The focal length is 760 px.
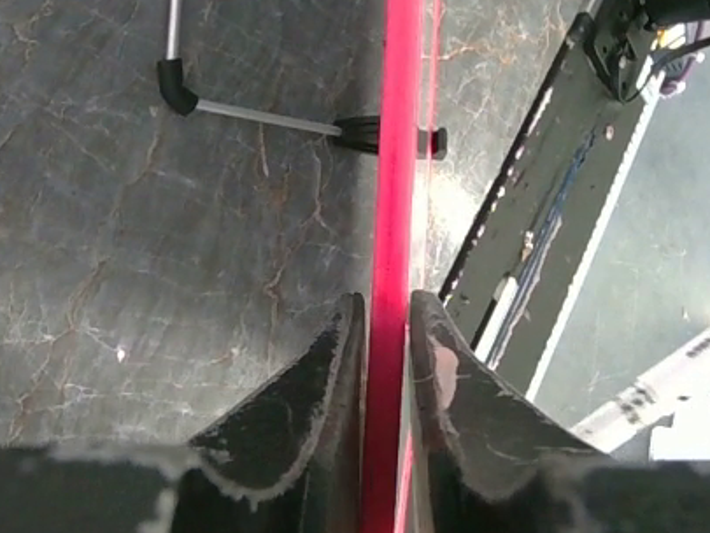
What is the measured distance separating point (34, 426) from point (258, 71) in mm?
185

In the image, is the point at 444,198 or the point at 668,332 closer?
the point at 444,198

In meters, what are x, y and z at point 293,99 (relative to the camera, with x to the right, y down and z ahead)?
(-0.031, -0.085, 0.381)

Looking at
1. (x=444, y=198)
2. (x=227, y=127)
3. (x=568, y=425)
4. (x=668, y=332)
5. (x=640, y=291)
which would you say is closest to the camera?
(x=227, y=127)

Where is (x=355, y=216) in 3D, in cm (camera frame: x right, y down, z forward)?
(0.1, -2.8, 41.8)

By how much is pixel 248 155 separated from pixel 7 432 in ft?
0.514

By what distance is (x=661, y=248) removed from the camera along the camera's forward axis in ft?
2.197

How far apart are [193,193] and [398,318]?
236 mm

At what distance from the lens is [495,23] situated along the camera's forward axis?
48.4 centimetres

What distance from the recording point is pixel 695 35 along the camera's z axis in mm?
664

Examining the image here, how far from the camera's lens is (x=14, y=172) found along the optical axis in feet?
0.973

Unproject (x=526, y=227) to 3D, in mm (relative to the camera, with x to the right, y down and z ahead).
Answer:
(122, -28, 528)

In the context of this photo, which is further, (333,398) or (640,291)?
(640,291)

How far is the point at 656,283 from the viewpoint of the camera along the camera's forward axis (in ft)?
2.191

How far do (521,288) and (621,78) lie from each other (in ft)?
0.651

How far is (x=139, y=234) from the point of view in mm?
333

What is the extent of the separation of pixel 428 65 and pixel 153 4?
0.585 feet

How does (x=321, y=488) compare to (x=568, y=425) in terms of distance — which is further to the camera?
(x=568, y=425)

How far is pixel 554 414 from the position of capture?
0.569 metres

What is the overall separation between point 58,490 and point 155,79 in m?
0.317

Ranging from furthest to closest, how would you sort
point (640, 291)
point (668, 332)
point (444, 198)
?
point (668, 332)
point (640, 291)
point (444, 198)

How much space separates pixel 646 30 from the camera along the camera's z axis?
0.597 metres

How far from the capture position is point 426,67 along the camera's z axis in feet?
1.458
